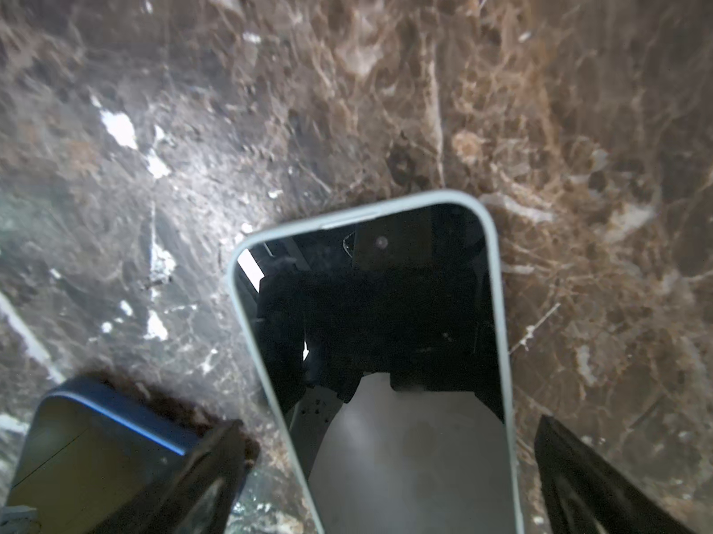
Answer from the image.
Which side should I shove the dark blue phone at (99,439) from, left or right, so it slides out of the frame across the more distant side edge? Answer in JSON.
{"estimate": "left"}

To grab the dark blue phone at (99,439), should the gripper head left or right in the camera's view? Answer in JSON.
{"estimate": "left"}

